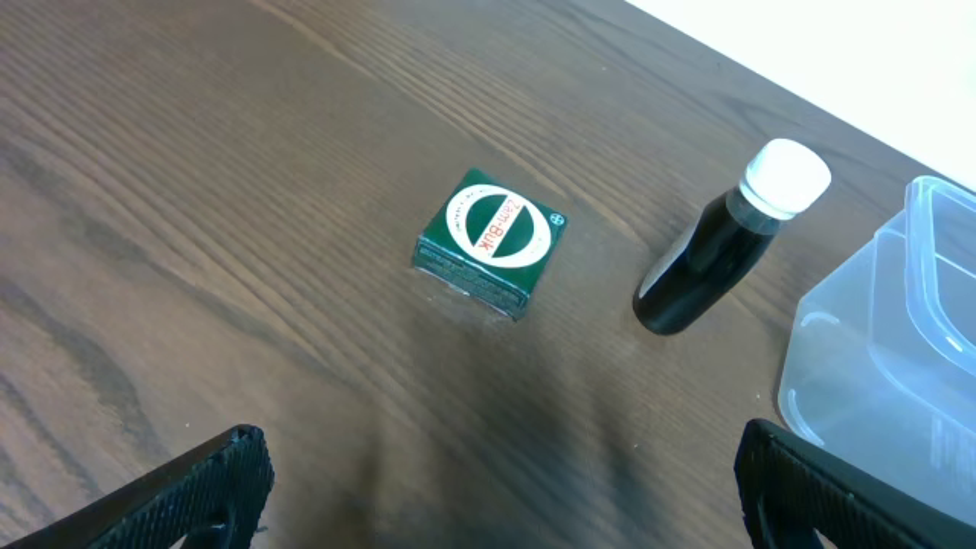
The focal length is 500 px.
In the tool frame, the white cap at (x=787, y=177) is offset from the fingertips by 12 cm to the right, 2 cm up and 13 cm forward.
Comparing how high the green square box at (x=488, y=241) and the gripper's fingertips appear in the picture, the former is higher.
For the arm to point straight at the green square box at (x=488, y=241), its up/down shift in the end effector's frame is 2 cm down.
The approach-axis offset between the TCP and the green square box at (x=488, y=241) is 16 cm.
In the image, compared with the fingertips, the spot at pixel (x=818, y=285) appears higher.
